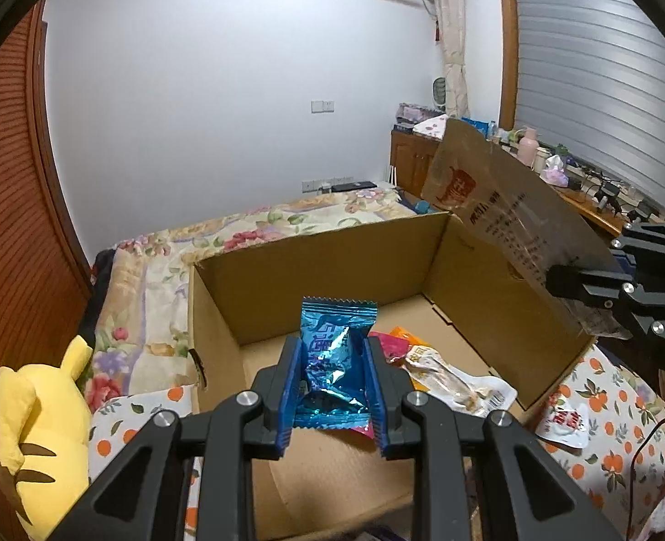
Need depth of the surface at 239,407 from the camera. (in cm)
The depth is 7.2cm.
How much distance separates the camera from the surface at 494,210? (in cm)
I'd say 12.2cm.
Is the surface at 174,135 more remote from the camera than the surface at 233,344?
Yes
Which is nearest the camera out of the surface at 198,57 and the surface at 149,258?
The surface at 149,258 is nearer.
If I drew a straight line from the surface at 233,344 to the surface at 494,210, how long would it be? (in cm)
My estimate is 27.4cm.
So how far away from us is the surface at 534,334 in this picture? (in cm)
22.5cm from the camera.
